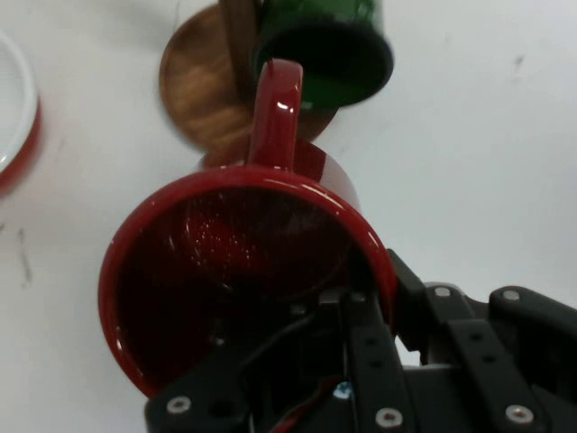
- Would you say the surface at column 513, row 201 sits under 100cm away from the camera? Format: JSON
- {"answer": true}
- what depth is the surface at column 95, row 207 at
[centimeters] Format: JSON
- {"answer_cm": 41.5}
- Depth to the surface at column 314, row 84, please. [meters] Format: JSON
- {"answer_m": 0.357}
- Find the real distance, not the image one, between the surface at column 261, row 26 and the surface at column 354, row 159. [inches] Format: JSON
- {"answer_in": 5.7}
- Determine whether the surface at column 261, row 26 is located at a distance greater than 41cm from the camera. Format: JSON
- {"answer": false}
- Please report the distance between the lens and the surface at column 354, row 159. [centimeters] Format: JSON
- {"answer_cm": 43.0}
